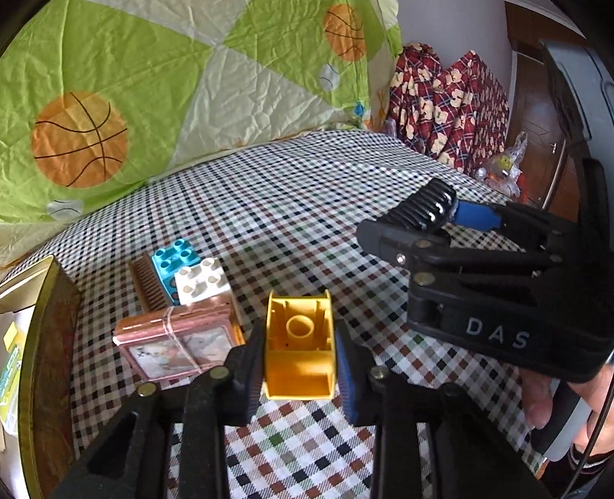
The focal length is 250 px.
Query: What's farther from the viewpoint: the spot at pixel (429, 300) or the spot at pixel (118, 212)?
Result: I'd go with the spot at pixel (118, 212).
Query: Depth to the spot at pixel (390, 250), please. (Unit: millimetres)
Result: Maybe 112 mm.
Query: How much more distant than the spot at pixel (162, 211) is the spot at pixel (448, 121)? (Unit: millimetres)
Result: 341 mm more distance.
